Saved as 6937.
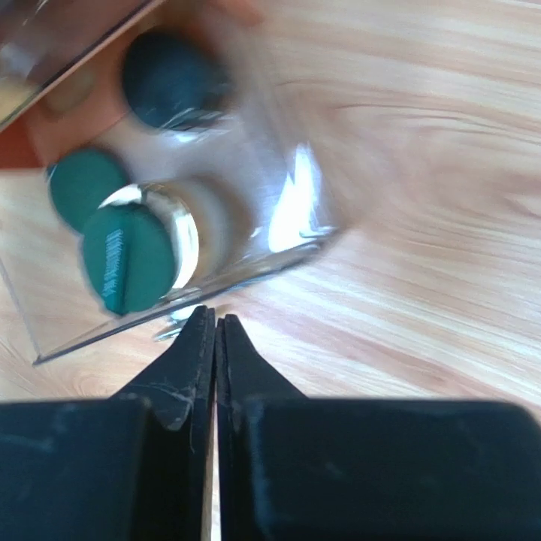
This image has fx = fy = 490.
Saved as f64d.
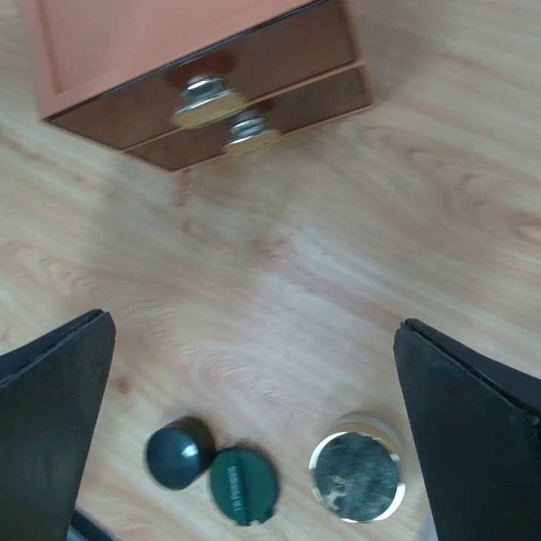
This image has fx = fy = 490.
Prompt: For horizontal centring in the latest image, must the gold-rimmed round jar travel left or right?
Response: Left

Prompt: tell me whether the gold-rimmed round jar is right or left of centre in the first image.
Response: Left

